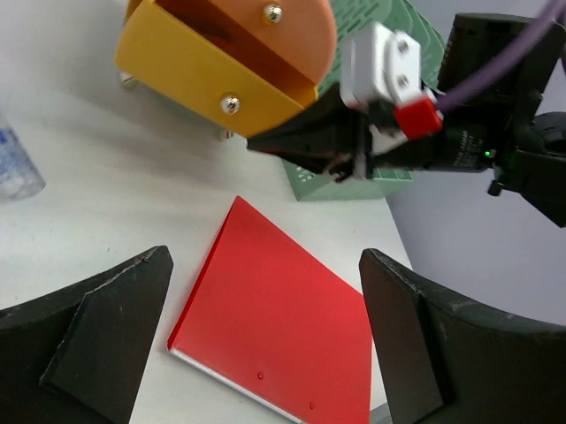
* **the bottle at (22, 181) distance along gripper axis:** 0.134 metres.
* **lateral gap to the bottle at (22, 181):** 0.222 metres left.
